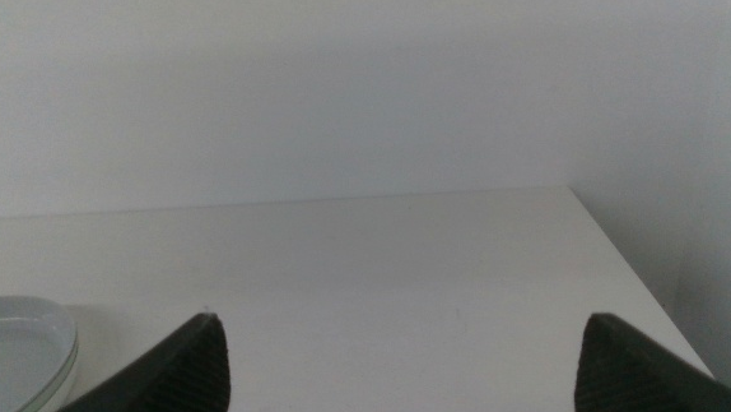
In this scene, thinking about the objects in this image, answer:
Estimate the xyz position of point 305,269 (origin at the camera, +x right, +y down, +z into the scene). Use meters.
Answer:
(-0.055, 0.058, 0.522)

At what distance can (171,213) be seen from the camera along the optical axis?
0.64 m

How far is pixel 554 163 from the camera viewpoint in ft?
2.13

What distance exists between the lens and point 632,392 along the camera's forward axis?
9.7cm

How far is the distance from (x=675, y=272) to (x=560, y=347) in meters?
0.38

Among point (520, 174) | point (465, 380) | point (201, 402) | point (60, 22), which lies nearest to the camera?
point (201, 402)

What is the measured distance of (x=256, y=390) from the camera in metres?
0.38

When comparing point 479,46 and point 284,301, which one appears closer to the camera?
point 284,301

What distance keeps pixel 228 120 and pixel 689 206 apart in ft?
1.75

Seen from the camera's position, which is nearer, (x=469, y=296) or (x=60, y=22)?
(x=469, y=296)

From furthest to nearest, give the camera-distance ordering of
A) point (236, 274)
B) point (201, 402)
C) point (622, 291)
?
1. point (236, 274)
2. point (622, 291)
3. point (201, 402)

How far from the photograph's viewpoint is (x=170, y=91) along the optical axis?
1.979 ft

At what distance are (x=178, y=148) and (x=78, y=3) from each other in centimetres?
16.8

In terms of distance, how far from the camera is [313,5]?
57.2 cm

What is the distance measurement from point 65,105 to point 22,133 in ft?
0.20

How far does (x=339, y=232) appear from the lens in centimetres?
58.4

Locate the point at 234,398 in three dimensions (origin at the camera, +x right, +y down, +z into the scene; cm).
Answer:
(-8.5, 12.6, 37.6)

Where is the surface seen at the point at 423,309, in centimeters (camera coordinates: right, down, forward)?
(4.6, 8.2, 45.5)

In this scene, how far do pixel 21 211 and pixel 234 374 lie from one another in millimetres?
413

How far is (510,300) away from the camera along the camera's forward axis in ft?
1.51

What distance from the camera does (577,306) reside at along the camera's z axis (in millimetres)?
447

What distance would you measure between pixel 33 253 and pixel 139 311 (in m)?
0.18

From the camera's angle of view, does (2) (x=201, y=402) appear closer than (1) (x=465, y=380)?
Yes
